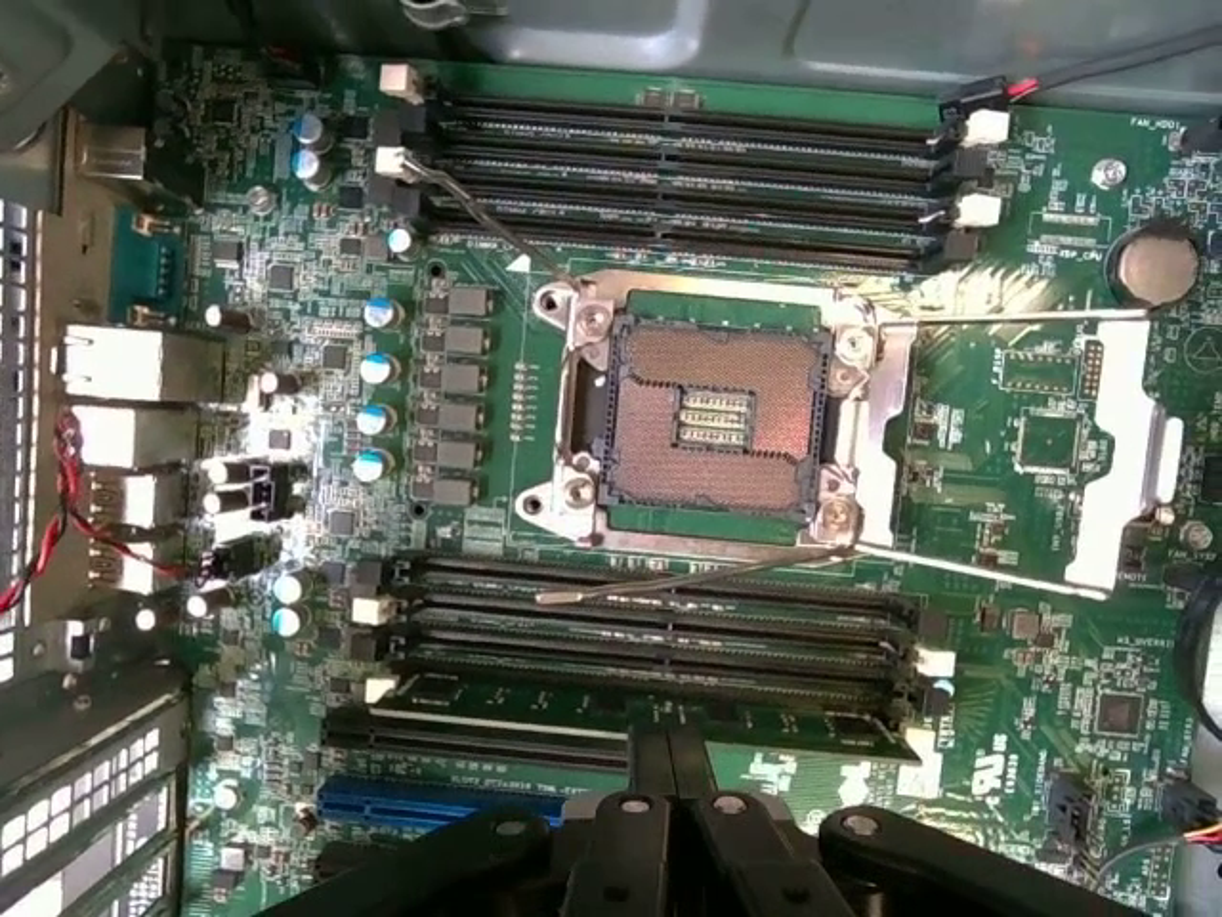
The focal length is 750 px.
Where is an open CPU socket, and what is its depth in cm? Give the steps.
Pixel: (711, 411)
Edges: (561, 405), (882, 432)
Apparent size = sqrt((882 - 561)^2 + (432 - 405)^2) = 322 px
True size: about 8.5 cm
Distance = focal length * true size / apparent size = 750 * 8.5 / 322 = 19.8 cm
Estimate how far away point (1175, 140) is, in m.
0.199
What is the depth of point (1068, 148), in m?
0.200
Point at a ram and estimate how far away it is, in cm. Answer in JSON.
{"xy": [804, 723], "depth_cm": 19.5}
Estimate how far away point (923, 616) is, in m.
0.189
